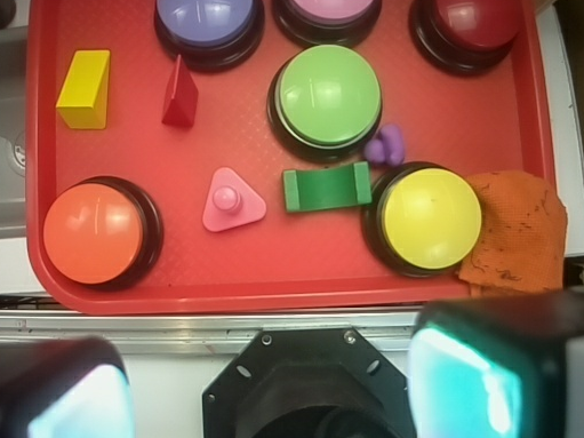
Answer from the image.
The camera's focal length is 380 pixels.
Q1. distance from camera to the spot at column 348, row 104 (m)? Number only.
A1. 0.264

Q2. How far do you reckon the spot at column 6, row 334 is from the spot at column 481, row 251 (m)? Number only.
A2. 0.363

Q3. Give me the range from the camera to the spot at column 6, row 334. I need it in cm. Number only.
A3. 26.7

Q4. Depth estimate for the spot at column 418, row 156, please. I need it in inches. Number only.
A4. 11.9

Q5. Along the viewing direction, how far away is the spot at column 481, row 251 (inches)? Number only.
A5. 10.7

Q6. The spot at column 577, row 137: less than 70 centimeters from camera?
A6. Yes

